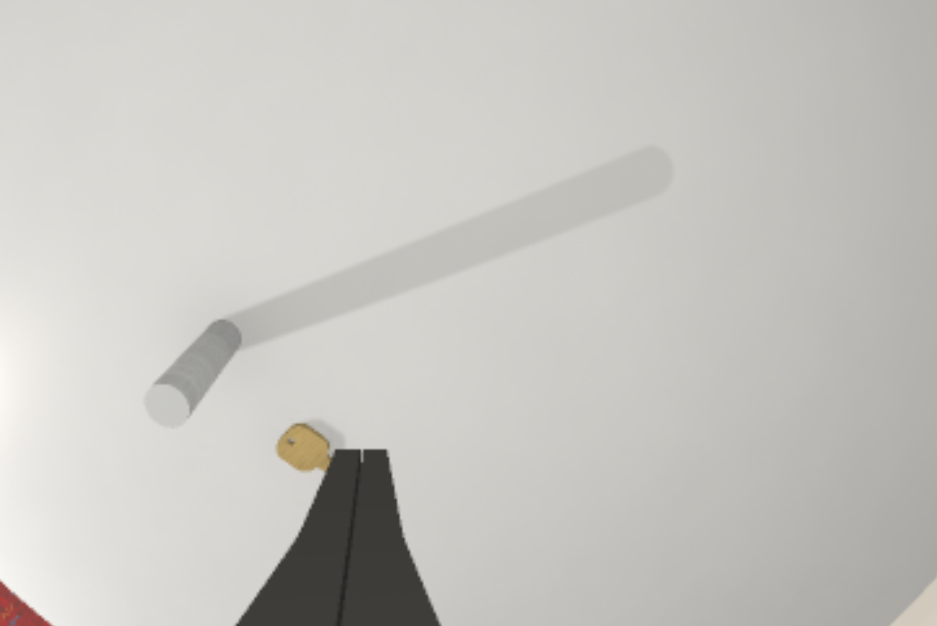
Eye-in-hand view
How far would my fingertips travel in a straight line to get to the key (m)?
approx. 0.124 meters

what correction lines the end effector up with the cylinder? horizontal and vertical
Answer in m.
left: 0.065 meters and up: 0.004 meters

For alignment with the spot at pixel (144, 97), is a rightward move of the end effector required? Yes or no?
no

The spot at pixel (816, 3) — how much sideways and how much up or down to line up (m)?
right: 0.233 meters and up: 0.170 meters

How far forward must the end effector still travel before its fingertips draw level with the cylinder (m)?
approx. 0.047 meters

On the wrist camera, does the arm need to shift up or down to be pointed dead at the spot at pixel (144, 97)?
up

